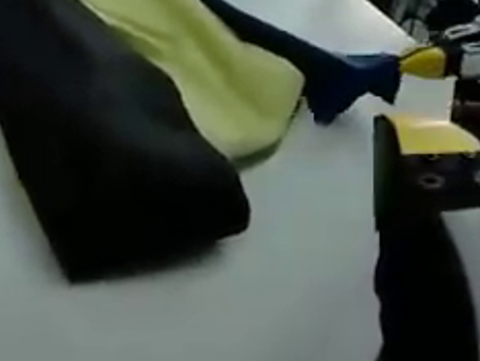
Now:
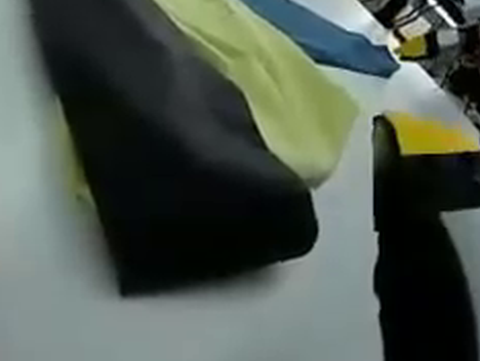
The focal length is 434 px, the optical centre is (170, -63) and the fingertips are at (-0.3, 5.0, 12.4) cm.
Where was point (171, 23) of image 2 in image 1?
[96, 18]
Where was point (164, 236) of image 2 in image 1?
[104, 226]
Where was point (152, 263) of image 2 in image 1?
[95, 251]
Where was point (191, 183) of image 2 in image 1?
[123, 173]
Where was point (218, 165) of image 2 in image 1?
[147, 152]
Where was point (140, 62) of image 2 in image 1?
[66, 60]
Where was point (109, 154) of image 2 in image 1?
[41, 152]
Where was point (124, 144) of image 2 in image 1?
[55, 141]
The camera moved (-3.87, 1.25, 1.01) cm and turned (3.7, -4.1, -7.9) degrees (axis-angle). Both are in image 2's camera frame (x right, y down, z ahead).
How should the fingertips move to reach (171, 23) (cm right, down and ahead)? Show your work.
In image 1: (96, 18)
Lens distortion: small
With the camera's turn undone = (96, 18) rotated by (-3.7, 4.1, 7.9) degrees = (114, 37)
Disparity in x = 114 - 171 = -57 px
Pixels from centre = 114 - 170 = -56 px
Depth = (focal length * move right - pixels from centre * move ahead) / disparity = (434 * (-3.87) - (-56) * 1.01) / (-57) = (-1679.58 - (-56.56)) / (-57) = -1623.02 / (-57) = 28.5 cm
Right of the camera = (x - centre x) * depth / focal length = (171 - 170) * 28.5 / 434 = 0.1 cm
Down from the camera = (y - centre y) * depth / focal length = (23 - (-63)) * 28.5 / 434 = 5.6 cm
Offset = (right, down, depth) - fingertips = (0.1, 5.6, 28.5) - (-0.3, 5.0, 12.4) = (0.4, 0.6, 16.1) cm
Would closing now pinch that exact spot? no
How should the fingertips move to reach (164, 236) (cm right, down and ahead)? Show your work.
In image 1: (104, 226)
Lens distortion: too large to triangulate
Depth: about 14.7 cm
Right of the camera: about -0.3 cm
Down from the camera: about 12.3 cm
Offset = (right, down, depth) - fingertips = (-0.3, 12.3, 14.7) - (-0.3, 5.0, 12.4) = (0.0, 7.3, 2.3) cm
Would closing now pinch that exact spot? no
